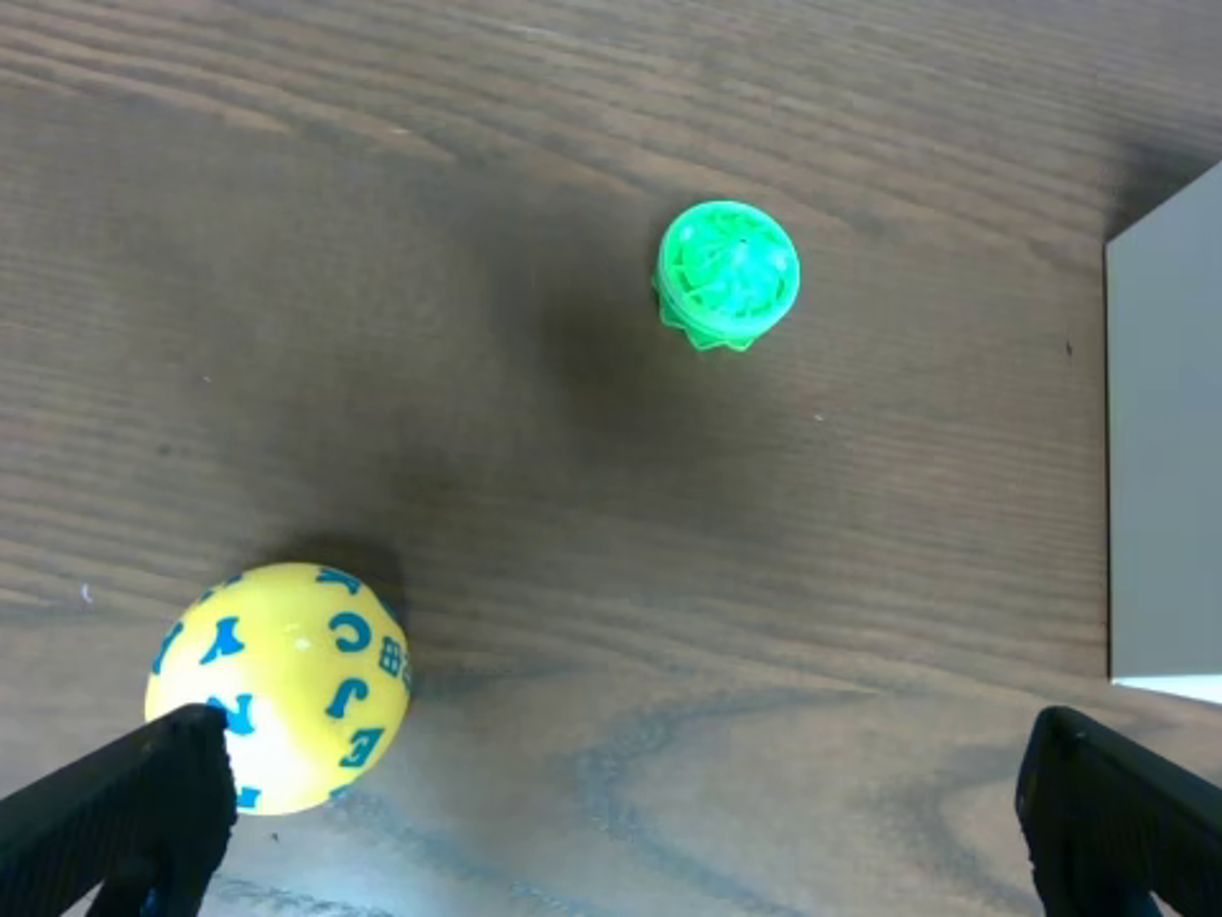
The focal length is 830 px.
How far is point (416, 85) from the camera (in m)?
0.322
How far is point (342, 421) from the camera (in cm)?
28.1
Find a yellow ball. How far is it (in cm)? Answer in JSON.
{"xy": [283, 650], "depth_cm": 20.0}
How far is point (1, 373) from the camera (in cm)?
26.7
